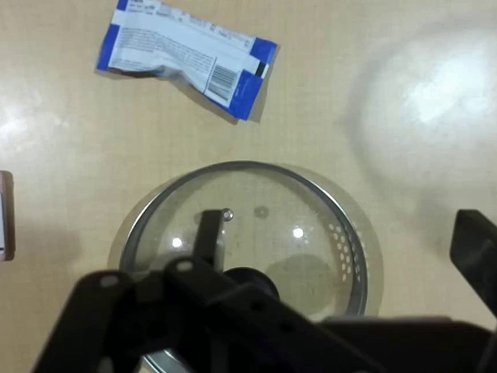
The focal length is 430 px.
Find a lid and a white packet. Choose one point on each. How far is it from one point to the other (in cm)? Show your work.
Lid: at (264, 237), depth ≈ 38.0 cm
White packet: at (177, 49), depth ≈ 35.0 cm
Gap in the image plane ≈ 17.4 cm
Depth gap = 38.0 − 35.0 = 3.0 cm
Total distance = √(gap in the image plane² + depth gap²) = √(17.4² + 3.0²) = 17.7 cm
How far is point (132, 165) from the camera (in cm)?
37.6
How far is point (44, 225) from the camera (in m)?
0.378
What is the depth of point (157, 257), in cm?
38.0
